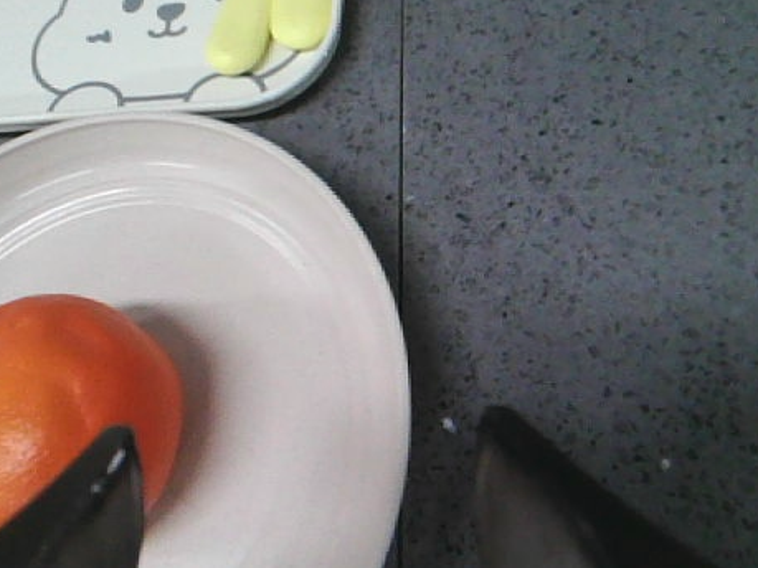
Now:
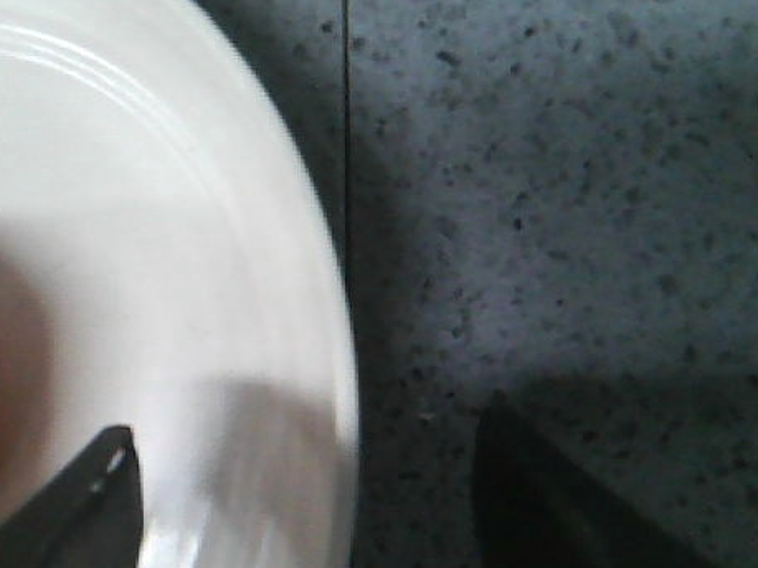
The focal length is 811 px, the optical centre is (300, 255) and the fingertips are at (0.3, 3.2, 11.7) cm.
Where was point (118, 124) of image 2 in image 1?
[261, 250]
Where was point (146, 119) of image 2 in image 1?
[280, 247]
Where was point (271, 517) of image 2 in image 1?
[355, 479]
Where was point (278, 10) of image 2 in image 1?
[359, 186]
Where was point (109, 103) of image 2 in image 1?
[256, 237]
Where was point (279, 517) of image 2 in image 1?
[360, 479]
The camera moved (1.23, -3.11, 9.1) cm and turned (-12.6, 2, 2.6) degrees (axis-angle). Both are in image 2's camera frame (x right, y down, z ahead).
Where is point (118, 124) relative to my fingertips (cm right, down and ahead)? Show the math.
Match in image 1: (261, 250)
Lens distortion: small
With the camera's turn undone = (261, 250) rotated by (12.6, -2, -2.6) degrees = (227, 71)
Shift in x = 227 - 118 = 109 px
Pixels from centre = 227 - 300 = -73 px
Depth = (focal length × move right - pixels from centre × move ahead) / shift = (811 × 1.23 - (-73) × 9.1) / 109 = (997.53 - (-664.3)) / 109 = 1661.83 / 109 = 15.2 cm
Right of the camera = (x - centre x) × depth / focal length = (118 - 300) × 15.2 / 811 = -3.4 cm
Down from the camera = (y - centre y) × depth / focal length = (124 - 255) × 15.2 / 811 = -2.5 cm
Offset = (right, down, depth) - fingertips = (-3.4, -2.5, 15.2) - (0.3, 3.2, 11.7) = (-3.7, -5.7, 3.5) cm
Is that point where the fingertips would close? no
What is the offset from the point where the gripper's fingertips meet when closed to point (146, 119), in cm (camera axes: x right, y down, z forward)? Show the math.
Match in image 1: (280, 247)
Lens distortion: small
With the camera's turn undone = (280, 247) rotated by (12.6, -2, -2.6) degrees = (246, 67)
Shift in x = 246 - 146 = 100 px
Pixels from centre = 246 - 300 = -54 px
Depth = (focal length × move right - pixels from centre × move ahead) / shift = (811 × 1.23 - (-54) × 9.1) / 100 = (997.53 - (-491.4)) / 100 = 1488.93 / 100 = 14.9 cm
Right of the camera = (x - centre x) × depth / focal length = (146 - 300) × 14.9 / 811 = -2.8 cm
Down from the camera = (y - centre y) × depth / focal length = (119 - 255) × 14.9 / 811 = -2.5 cm
Offset = (right, down, depth) - fingertips = (-2.8, -2.5, 14.9) - (0.3, 3.2, 11.7) = (-3.1, -5.7, 3.2) cm
Is that point where the fingertips would close? no
